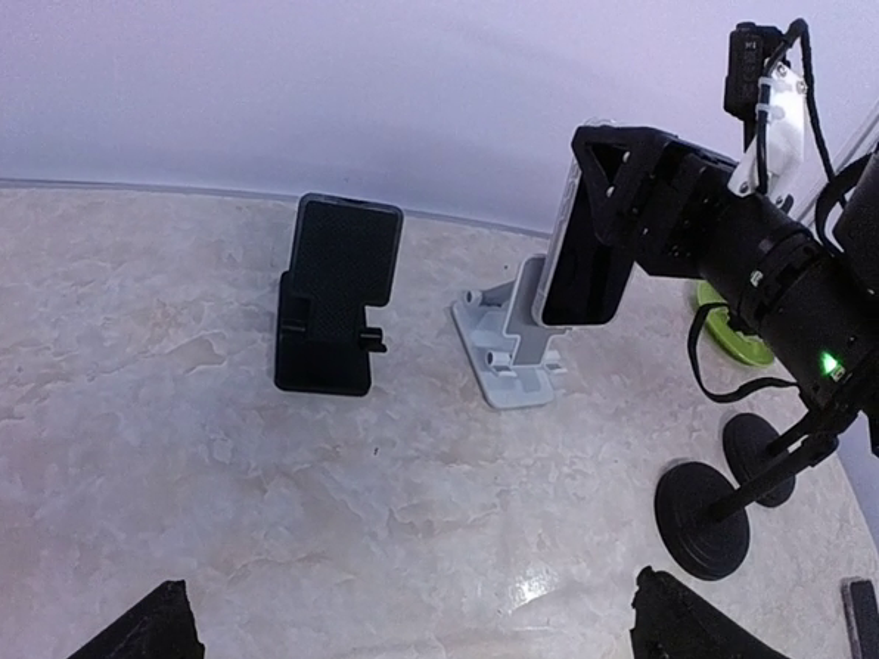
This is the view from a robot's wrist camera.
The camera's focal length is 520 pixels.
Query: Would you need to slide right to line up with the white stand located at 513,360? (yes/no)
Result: yes
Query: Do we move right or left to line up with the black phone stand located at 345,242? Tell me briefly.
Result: Left, I think.
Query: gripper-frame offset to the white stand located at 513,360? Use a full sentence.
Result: Move 0.083 m to the right, 0.095 m down and 0.299 m forward.
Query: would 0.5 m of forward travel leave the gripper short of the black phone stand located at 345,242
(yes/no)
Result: no
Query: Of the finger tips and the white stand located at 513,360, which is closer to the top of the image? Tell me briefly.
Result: The white stand located at 513,360 is closer to the top edge than the finger tips.
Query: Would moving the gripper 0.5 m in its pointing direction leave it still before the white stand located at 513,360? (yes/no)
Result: no
